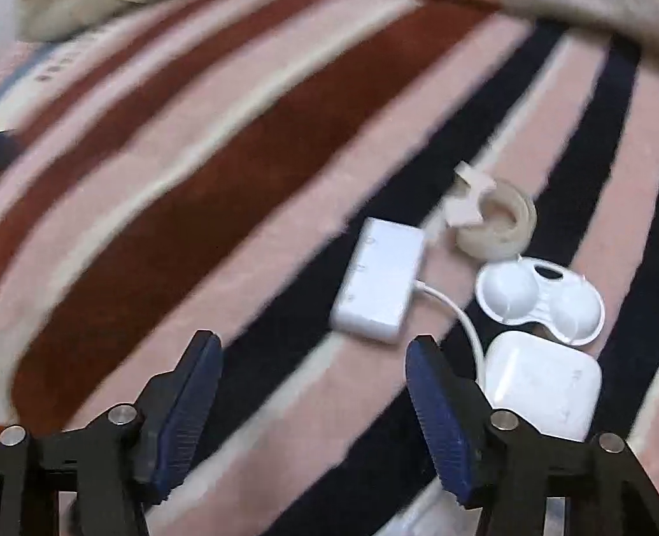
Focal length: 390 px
Tell me the depth offset from the spot at pixel <287, 399> to the spot at pixel <542, 49>. In mm, please.
I'd say 85 mm.
Tell me the depth offset from the spot at pixel <586, 18> to the spot at pixel <179, 48>. In mm, please.
I'd say 88 mm.
Tell me the depth offset from the spot at pixel <372, 458> to the spot at pixel <580, 144>. In mm, please.
I'd say 51 mm.
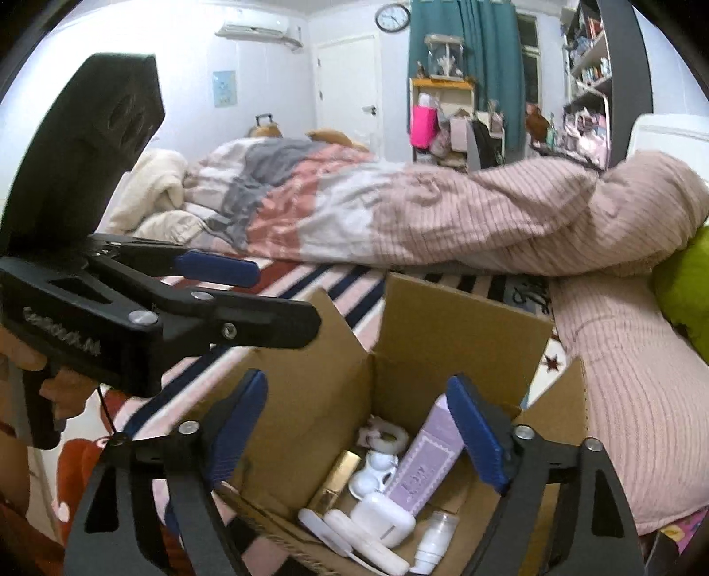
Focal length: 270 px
Tell me the depth offset from the spot at pixel <258, 362> to the spot at pixel <405, 241>. In mm, please.
I'd say 325 mm.
Tell me the depth offset from the spot at pixel <313, 523> to the spot at pixel <216, 208>. In mm, please.
I'd say 535 mm.
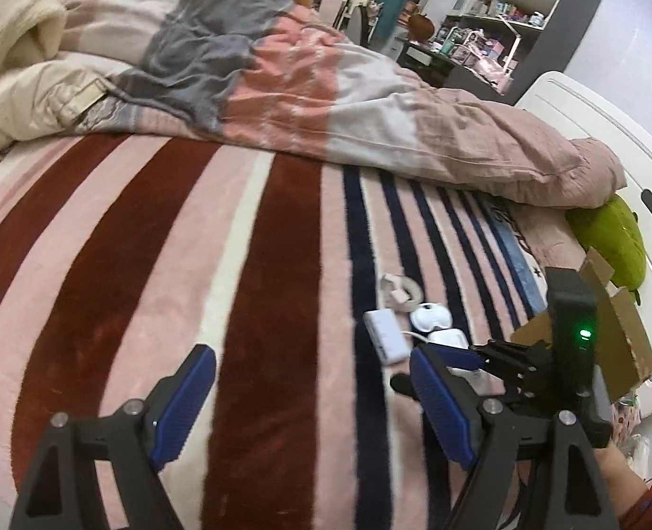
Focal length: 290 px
Tell me the depth offset from the spot at pixel <228, 330> to the spot at pixel <405, 71>. In mm, please.
I'd say 371 mm.
Tell me the depth offset from the spot at pixel <279, 466> to the spot at pixel <520, 292>. In mm, please.
I'd say 278 mm.
